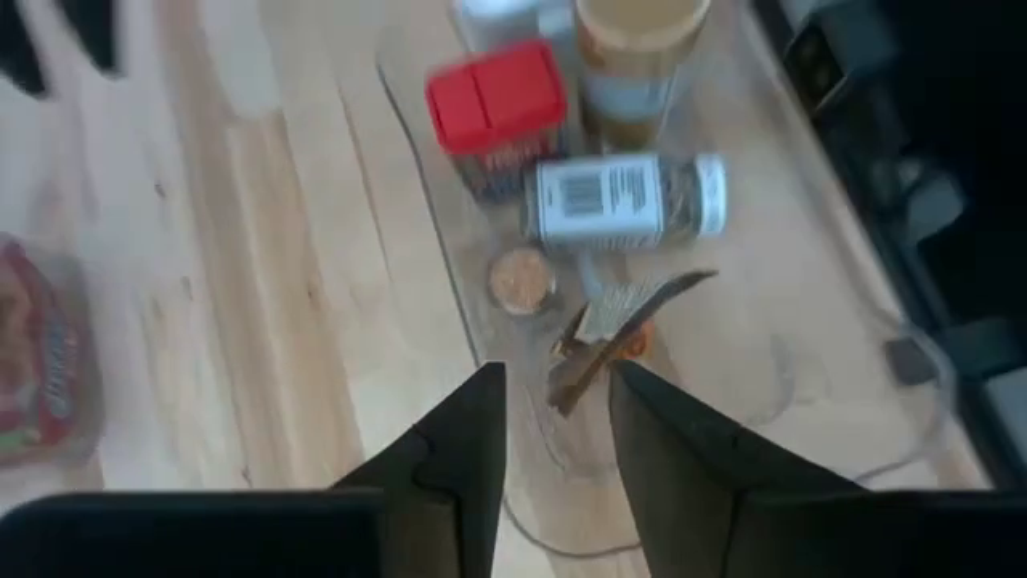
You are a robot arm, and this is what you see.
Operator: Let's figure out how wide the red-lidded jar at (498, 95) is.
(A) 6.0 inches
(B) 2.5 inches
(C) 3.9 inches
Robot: (B) 2.5 inches
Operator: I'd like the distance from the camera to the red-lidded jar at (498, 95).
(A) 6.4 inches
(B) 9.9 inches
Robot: (B) 9.9 inches
